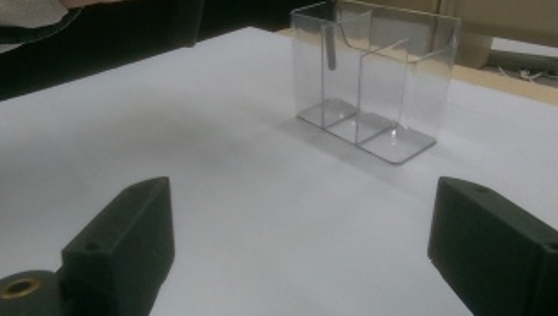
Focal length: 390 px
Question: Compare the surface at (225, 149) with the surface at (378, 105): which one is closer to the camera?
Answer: surface at (378, 105)

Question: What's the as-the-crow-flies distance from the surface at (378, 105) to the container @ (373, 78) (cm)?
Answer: 2

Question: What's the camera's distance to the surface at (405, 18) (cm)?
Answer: 32

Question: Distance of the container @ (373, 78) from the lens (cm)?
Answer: 29

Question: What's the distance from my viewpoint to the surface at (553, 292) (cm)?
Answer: 7

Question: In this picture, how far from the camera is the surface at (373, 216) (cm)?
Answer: 26

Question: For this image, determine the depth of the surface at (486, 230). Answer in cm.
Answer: 8

